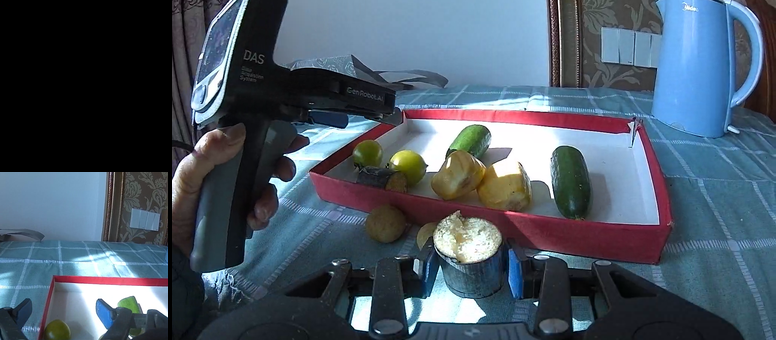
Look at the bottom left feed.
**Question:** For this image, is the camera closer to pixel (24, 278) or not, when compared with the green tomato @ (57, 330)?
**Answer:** No.

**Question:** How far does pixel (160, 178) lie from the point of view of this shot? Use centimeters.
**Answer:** Approx. 58.4 centimeters.

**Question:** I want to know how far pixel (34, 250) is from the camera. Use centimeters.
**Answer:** Approx. 43.0 centimeters.

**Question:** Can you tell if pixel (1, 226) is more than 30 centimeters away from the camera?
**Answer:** Yes.

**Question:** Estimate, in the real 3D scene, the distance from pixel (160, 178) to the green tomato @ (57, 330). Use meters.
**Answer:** Approx. 0.759 meters.

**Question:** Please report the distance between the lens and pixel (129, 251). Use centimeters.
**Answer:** Approx. 51.8 centimeters.

